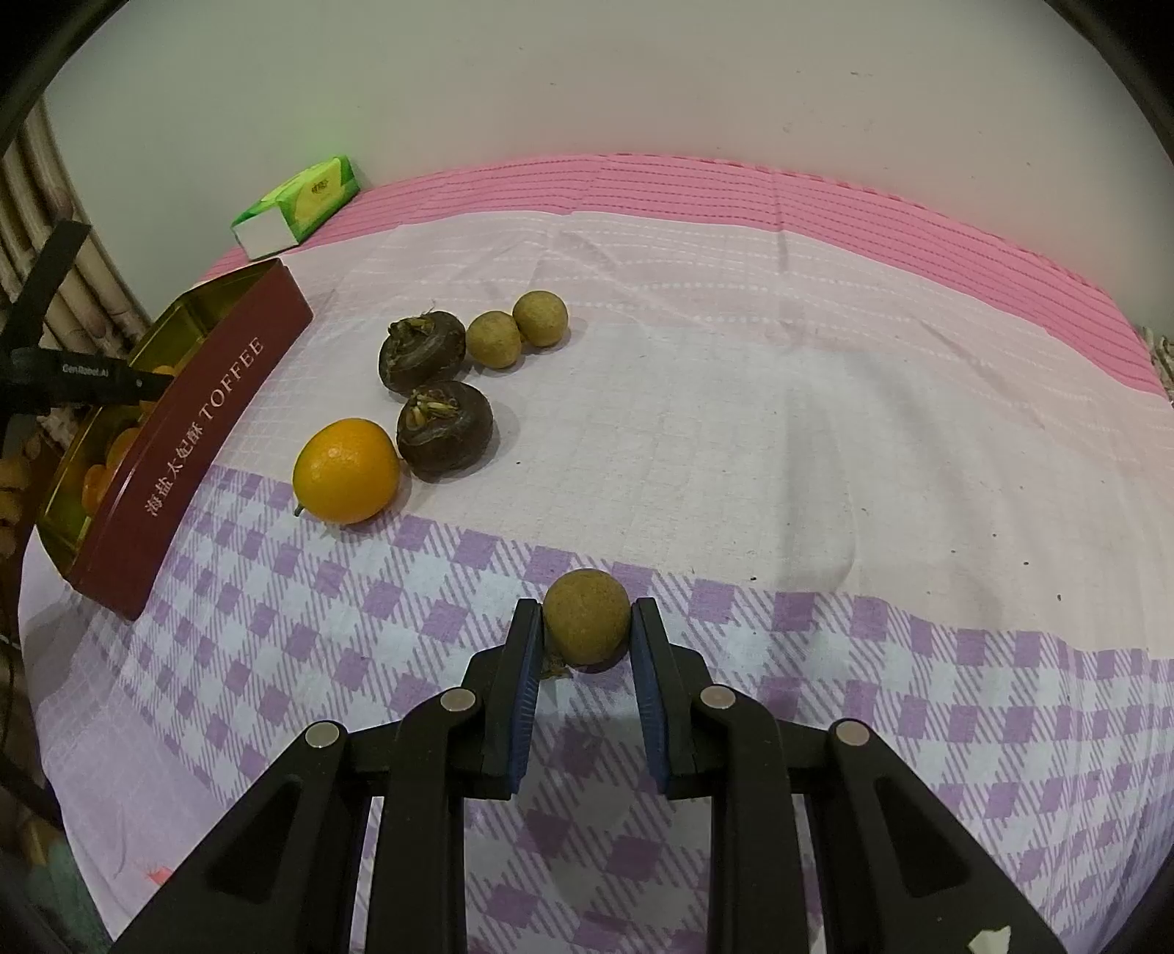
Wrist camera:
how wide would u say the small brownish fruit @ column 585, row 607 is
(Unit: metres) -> Approximately 0.022m.
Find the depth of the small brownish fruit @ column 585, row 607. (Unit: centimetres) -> Approximately 10.9cm.
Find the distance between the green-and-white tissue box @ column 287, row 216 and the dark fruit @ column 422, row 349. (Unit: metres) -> Around 0.357m, point to point.
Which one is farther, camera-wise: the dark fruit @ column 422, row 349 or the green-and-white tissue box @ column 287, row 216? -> Farther: the green-and-white tissue box
